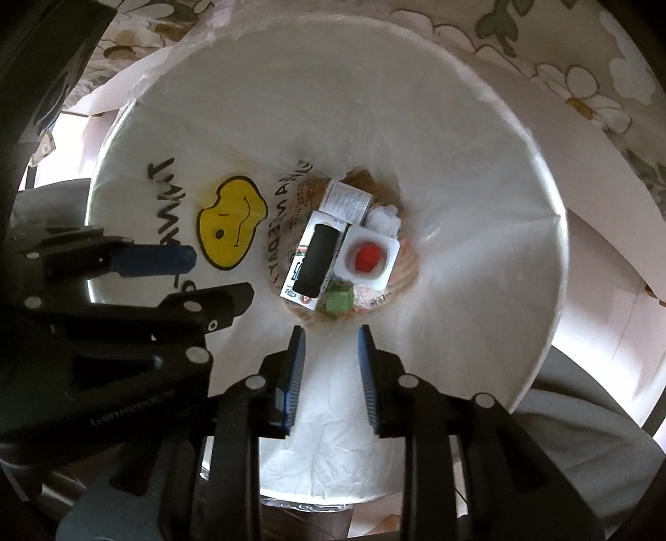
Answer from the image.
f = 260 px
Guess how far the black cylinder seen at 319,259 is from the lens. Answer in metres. Approximately 0.306 m.
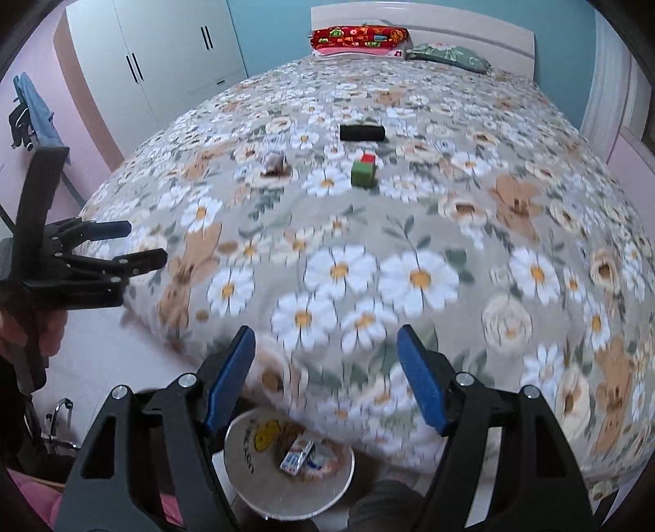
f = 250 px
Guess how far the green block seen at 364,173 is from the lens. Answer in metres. Approximately 0.342 m.
